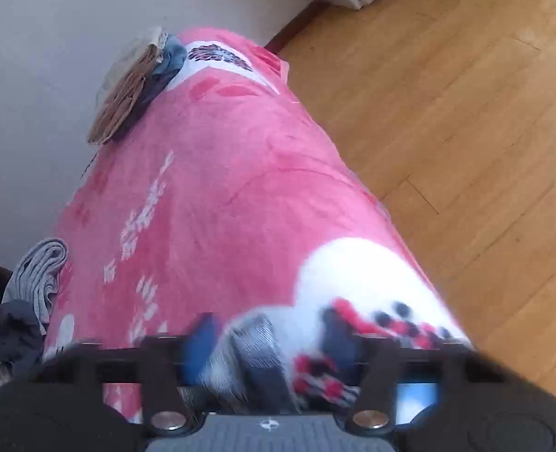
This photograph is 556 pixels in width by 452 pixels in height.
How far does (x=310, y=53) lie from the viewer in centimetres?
127.1

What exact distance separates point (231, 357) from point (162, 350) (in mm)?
105

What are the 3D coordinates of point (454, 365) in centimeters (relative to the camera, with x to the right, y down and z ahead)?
(4.2, 3.2, 7.0)

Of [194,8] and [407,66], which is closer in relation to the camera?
[407,66]

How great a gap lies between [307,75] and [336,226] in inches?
44.81

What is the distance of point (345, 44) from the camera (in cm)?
114.1

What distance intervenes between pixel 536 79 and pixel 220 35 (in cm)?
74.9

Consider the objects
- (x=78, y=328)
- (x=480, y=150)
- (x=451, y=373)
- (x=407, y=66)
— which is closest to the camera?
(x=451, y=373)

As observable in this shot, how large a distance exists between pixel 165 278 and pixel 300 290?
142mm

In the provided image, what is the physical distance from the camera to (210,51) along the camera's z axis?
1.870ft

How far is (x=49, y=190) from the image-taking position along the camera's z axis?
4.906 feet

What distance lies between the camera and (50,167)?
4.668 feet

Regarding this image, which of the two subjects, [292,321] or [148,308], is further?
[148,308]

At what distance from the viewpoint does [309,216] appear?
9.03 inches

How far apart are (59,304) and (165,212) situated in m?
0.388

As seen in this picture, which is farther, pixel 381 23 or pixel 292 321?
pixel 381 23

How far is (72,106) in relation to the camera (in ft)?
4.224

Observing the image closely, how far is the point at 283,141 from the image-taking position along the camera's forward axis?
295 millimetres

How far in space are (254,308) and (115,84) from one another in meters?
0.530

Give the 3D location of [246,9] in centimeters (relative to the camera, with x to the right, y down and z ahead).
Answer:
(-13.2, -93.9, 129.2)

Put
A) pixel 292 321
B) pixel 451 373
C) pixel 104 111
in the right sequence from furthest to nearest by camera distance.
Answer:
pixel 104 111, pixel 292 321, pixel 451 373

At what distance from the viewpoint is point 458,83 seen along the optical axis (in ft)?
2.482

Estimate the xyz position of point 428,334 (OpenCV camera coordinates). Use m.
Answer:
(0.080, 0.057, 0.165)
